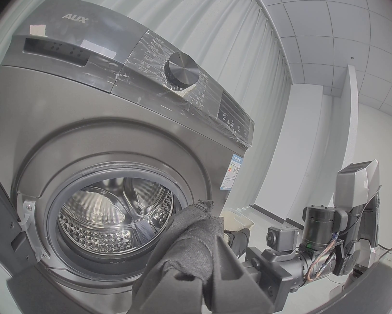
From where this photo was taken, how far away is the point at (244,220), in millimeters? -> 823
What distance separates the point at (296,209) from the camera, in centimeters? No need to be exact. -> 178
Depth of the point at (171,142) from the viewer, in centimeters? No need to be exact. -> 23
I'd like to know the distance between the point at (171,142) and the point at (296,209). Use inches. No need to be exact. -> 105
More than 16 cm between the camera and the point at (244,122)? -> yes
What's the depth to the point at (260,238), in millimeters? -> 1182
